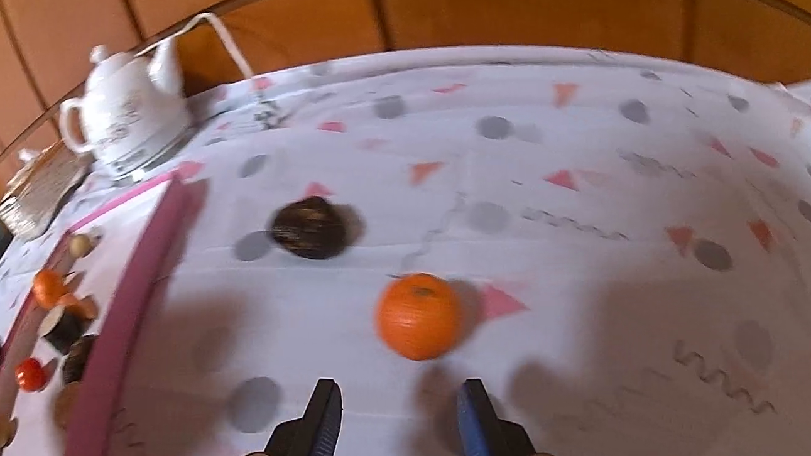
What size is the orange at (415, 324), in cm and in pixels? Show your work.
True size ≈ 3.8 cm
Edges: (403, 356), (435, 276)
Size in pixels = √((435 − 403)² + (356 − 276)²) = 86 px
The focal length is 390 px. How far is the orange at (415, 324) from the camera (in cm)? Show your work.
Depth = focal length × true size ÷ size in pixels = 390 × 3.8 ÷ 86 = 17.2 cm
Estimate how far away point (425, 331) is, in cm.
16.1
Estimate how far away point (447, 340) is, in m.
0.164
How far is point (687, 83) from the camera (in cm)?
32.4
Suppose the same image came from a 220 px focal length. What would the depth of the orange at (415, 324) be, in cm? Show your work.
Depth = focal length × true size ÷ size in pixels = 220 × 3.8 ÷ 86 = 9.7 cm
